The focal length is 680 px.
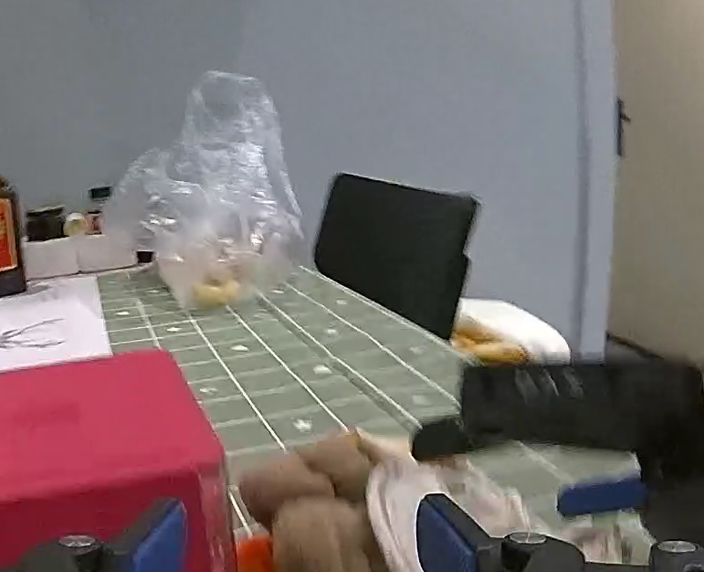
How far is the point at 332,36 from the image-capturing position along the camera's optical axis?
3.935ft

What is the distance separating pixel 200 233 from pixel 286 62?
20.44 inches

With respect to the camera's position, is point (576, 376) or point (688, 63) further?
point (688, 63)

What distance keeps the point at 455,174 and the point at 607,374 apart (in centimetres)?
119.0

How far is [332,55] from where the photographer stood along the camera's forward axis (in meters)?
1.207

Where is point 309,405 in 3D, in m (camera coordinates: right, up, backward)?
(-0.032, -0.090, -0.517)

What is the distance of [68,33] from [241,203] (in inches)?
19.51

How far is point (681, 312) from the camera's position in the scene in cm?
259.1

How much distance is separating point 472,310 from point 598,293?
0.589 meters

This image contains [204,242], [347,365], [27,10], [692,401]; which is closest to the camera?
[692,401]

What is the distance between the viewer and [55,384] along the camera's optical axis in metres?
0.248

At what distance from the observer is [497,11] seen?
1337 mm

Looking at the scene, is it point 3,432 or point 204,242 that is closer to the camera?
point 3,432

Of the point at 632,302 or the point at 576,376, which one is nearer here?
the point at 576,376

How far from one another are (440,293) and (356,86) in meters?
0.619

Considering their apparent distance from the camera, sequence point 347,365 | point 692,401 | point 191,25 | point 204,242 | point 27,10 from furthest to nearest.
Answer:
point 191,25 > point 27,10 > point 204,242 > point 347,365 > point 692,401

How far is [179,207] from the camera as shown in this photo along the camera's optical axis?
30.56 inches

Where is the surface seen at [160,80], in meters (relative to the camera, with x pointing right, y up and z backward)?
(-0.314, 0.348, -1.086)

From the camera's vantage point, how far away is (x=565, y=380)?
221 millimetres

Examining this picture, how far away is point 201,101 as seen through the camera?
1.026 m

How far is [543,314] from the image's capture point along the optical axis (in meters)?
1.553

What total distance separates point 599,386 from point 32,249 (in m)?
0.939

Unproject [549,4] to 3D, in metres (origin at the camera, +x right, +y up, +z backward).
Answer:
(0.440, 0.627, -1.387)
